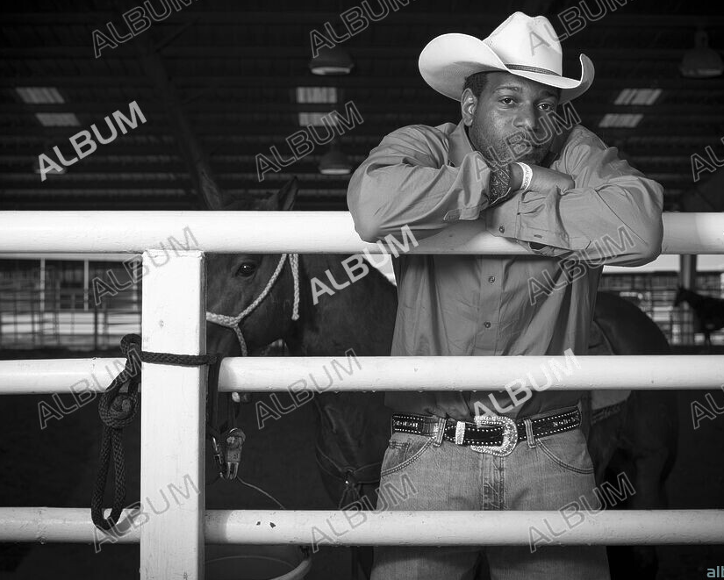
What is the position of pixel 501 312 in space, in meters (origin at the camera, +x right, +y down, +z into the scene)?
(0.32, 0.05, 1.85)

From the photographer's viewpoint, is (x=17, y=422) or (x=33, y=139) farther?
(x=33, y=139)

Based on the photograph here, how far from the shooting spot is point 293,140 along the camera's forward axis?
14926 mm

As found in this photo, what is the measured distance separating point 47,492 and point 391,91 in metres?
8.98

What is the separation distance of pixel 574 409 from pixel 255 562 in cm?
129

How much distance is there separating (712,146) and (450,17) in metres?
8.06

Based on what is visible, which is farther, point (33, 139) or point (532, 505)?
point (33, 139)

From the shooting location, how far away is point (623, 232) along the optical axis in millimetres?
1640

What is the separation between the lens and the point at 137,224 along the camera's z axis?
61.4 inches

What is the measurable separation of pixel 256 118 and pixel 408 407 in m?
12.9

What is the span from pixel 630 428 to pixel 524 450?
288 cm

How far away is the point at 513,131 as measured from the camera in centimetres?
202

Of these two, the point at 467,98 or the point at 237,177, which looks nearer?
the point at 467,98

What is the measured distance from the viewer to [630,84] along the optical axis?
1290cm

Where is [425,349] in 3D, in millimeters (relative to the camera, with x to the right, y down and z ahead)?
(151, 142, 1909)

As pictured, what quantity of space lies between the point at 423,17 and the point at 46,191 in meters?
11.2

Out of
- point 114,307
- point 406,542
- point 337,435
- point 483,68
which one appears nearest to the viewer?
point 406,542

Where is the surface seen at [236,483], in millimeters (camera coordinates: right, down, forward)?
(-910, 1401, 5837)

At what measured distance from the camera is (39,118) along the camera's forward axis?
1450 cm

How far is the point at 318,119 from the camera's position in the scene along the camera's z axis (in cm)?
1468

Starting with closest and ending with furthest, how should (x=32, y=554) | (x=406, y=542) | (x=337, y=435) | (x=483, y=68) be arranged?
(x=406, y=542) → (x=483, y=68) → (x=337, y=435) → (x=32, y=554)

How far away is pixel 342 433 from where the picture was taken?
317 centimetres

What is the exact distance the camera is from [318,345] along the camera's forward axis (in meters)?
3.21
